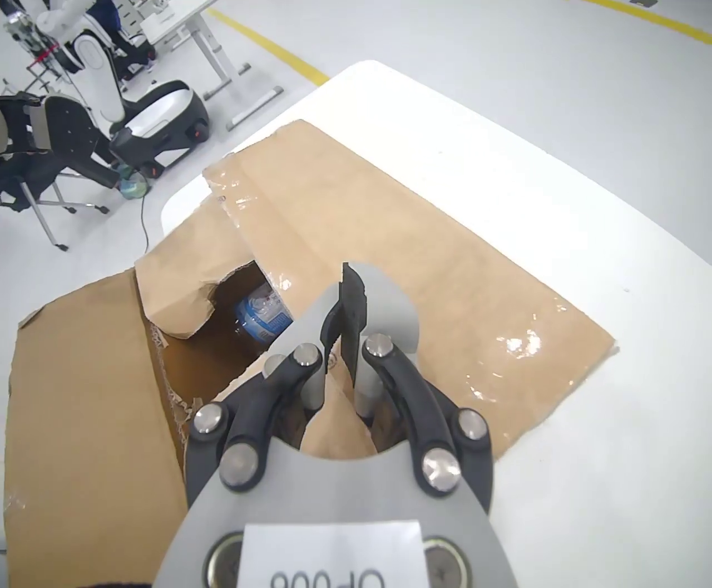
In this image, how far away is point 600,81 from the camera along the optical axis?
39.37 inches

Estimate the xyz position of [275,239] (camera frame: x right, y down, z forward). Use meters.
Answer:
(-0.052, -0.035, 0.201)

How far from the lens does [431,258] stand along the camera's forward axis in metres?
0.161

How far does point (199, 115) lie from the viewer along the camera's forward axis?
5.739ft

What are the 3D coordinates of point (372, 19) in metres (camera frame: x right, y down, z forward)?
(0.216, -1.911, 1.777)

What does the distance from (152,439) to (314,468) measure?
186 mm

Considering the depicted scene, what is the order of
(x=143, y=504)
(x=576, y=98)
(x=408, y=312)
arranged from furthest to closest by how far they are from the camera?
(x=576, y=98)
(x=143, y=504)
(x=408, y=312)

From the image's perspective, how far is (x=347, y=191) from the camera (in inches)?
8.15

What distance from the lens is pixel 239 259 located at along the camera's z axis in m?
0.215

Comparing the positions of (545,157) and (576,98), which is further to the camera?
(576,98)

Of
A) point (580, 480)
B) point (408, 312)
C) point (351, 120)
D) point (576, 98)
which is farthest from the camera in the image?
point (576, 98)

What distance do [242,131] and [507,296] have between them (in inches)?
81.53

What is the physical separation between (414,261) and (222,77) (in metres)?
2.797

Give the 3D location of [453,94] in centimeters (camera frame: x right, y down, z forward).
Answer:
(54.1, -94.3, 124.5)

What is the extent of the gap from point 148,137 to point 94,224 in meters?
0.867

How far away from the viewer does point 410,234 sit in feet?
0.571

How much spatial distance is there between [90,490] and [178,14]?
2.175 meters

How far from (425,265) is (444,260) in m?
0.012

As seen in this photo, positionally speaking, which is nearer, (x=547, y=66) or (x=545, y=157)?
(x=545, y=157)

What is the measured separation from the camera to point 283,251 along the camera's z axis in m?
0.194

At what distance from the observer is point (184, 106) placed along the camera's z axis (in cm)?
167.0

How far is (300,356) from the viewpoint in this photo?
0.279 feet

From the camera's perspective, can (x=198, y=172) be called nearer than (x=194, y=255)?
No
